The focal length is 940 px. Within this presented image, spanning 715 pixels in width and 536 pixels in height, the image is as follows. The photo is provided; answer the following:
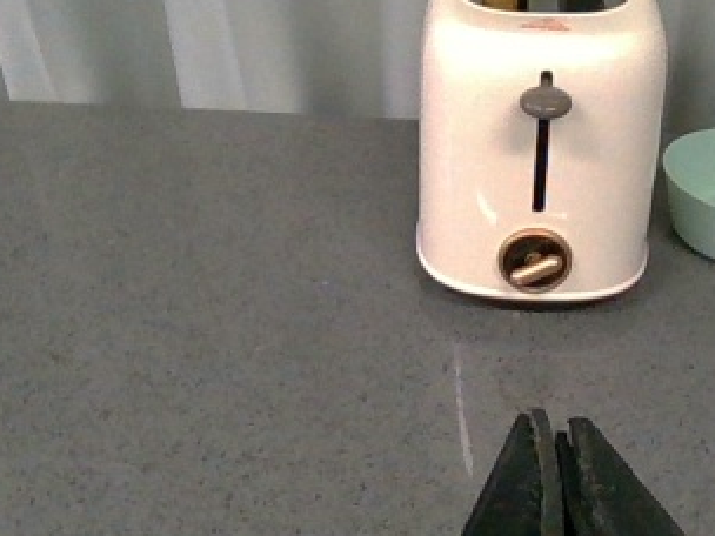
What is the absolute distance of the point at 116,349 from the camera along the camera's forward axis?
525mm

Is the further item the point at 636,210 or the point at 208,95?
the point at 208,95

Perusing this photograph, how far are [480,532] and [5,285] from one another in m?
0.553

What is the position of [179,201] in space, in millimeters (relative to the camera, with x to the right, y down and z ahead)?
(-121, -46, 665)

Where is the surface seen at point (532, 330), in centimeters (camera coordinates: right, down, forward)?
(9.8, 3.5, 51.9)

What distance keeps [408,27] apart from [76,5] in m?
0.267

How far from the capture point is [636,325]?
518 millimetres

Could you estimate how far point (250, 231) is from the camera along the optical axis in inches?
24.63

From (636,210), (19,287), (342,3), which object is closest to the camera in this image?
(636,210)

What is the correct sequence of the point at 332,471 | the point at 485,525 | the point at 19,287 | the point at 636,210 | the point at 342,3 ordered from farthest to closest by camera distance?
the point at 342,3 → the point at 19,287 → the point at 636,210 → the point at 332,471 → the point at 485,525

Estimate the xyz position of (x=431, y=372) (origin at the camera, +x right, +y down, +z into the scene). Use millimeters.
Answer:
(40, 55, 494)

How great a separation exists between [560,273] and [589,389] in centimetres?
6.4

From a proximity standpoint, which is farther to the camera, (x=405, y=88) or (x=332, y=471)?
(x=405, y=88)

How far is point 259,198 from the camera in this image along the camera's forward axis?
26.11 inches

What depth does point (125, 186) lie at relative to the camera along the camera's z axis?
68.5cm

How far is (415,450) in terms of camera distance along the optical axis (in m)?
0.446

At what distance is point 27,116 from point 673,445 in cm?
58.9

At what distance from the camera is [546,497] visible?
8.2cm

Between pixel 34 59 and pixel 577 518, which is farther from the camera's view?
pixel 34 59

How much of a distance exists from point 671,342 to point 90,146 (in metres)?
0.466

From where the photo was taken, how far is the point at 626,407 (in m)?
0.463

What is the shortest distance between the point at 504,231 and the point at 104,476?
0.751 feet

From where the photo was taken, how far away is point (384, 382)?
48.9 cm
